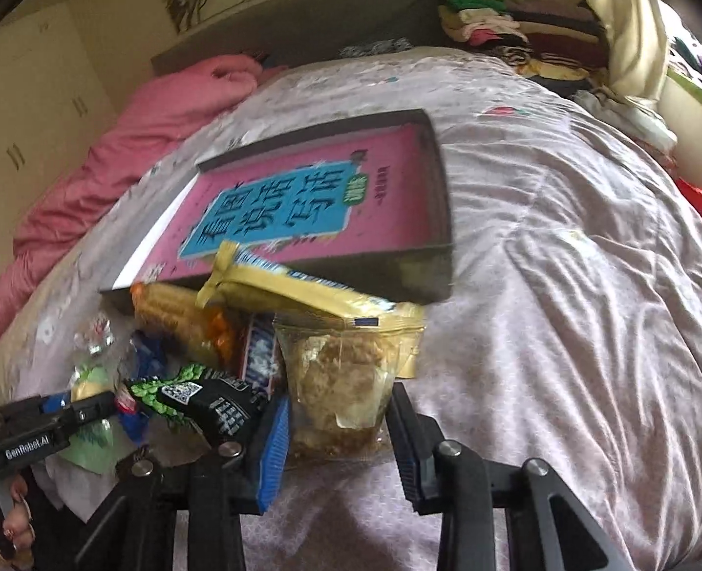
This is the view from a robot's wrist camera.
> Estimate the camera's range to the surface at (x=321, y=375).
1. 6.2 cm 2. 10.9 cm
2.
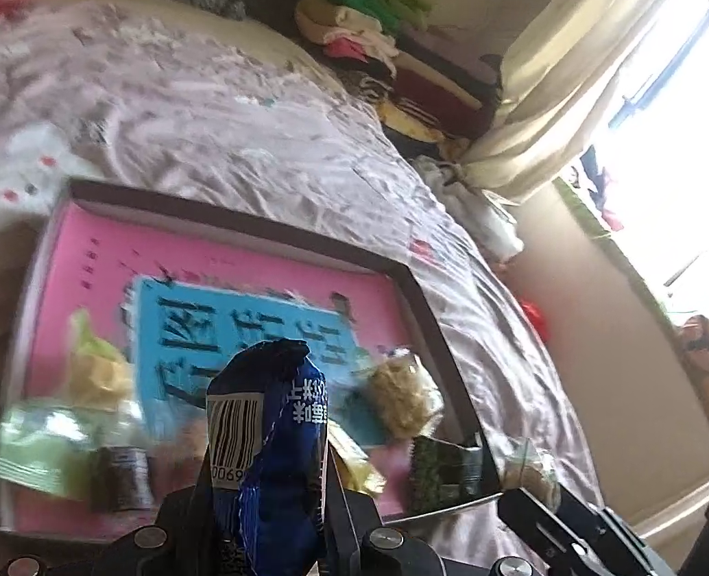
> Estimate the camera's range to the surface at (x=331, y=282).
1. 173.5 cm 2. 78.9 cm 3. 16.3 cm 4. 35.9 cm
4.
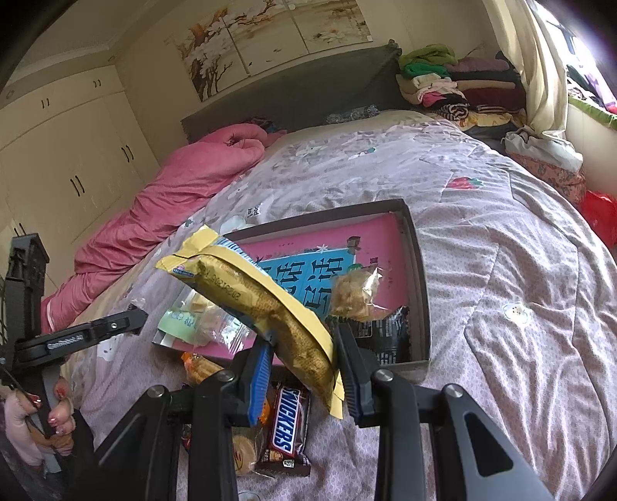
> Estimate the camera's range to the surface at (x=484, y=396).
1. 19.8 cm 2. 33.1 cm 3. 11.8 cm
3.
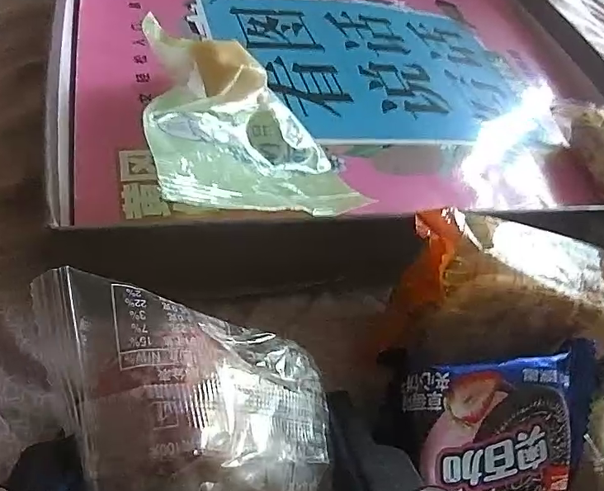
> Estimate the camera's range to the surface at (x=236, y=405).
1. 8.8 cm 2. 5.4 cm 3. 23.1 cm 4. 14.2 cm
1.
